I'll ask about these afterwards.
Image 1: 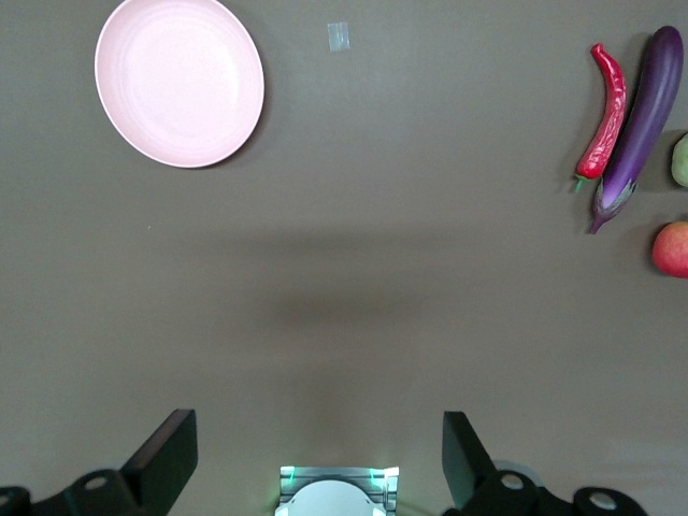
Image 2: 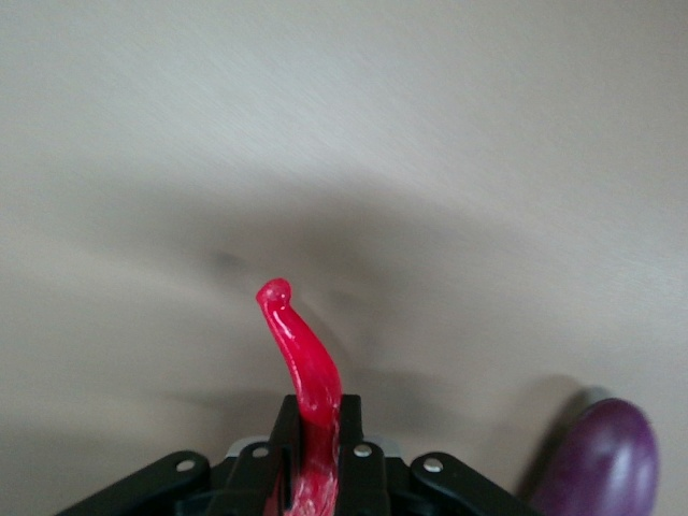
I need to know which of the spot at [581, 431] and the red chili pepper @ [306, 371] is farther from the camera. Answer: the spot at [581, 431]
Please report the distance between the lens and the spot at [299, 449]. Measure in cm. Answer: It's 14.4 cm away.
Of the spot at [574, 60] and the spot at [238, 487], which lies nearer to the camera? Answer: It looks like the spot at [238, 487] is nearer.
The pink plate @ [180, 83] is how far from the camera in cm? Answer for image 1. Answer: About 50.9 cm from the camera.
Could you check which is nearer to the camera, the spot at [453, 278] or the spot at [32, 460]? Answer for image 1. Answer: I'd say the spot at [453, 278].
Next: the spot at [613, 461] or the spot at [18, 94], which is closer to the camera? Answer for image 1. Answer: The spot at [18, 94] is nearer.
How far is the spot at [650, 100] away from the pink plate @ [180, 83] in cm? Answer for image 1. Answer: roughly 56.6 cm
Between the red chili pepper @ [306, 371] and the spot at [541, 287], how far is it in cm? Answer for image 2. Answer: Roughly 10.4 cm in a straight line.
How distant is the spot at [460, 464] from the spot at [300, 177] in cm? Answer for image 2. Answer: Estimated: 10.9 cm.
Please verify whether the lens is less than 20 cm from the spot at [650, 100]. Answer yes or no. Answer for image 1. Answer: No.
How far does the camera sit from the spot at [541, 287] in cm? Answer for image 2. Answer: Around 17.4 cm.
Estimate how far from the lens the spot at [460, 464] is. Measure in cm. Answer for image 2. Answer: About 11.1 cm from the camera.
